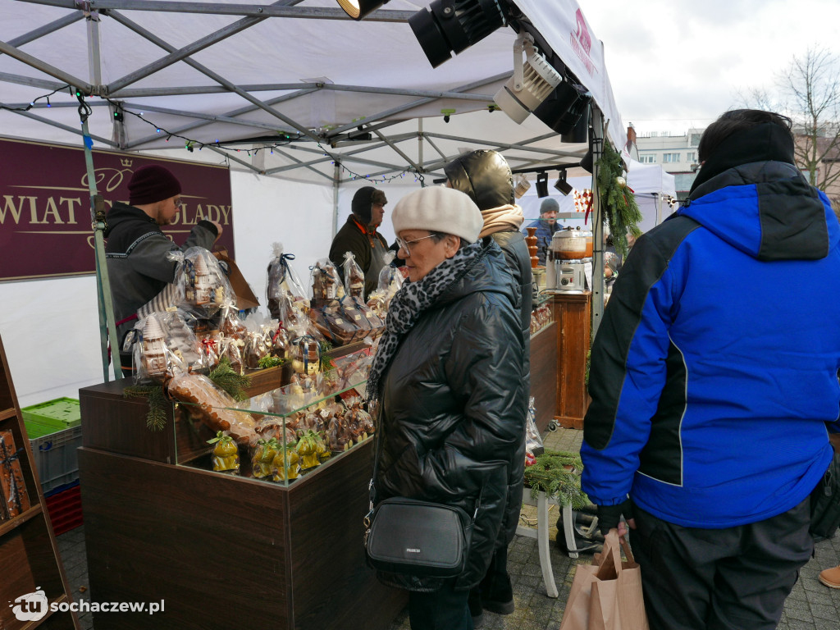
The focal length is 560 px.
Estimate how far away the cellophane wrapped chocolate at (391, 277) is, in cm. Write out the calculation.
Endpoints: (395, 252), (382, 299)
True size: about 34.5 cm
Apparent size = sqrt((395 - 382)^2 + (299 - 252)^2) = 49 px
Distance from the camera = focal length * true size / apparent size = 560 * 34.5 / 49 = 394.3 cm
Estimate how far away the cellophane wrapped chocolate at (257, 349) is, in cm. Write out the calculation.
Endpoints: (254, 330), (254, 369)
True size: about 17.1 cm
Apparent size = 369 - 330 = 39 px
Distance from the camera = focal length * true size / apparent size = 560 * 17.1 / 39 = 245.5 cm
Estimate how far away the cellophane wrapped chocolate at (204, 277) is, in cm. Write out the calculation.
Endpoints: (201, 247), (201, 314)
True size: about 30.0 cm
Apparent size = 314 - 247 = 67 px
Distance from the camera = focal length * true size / apparent size = 560 * 30.0 / 67 = 250.7 cm
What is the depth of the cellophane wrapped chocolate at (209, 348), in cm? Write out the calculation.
Endpoints: (206, 331), (212, 369)
True size: about 16.2 cm
Apparent size = sqrt((212 - 206)^2 + (369 - 331)^2) = 38 px
Distance from the camera = focal length * true size / apparent size = 560 * 16.2 / 38 = 238.7 cm
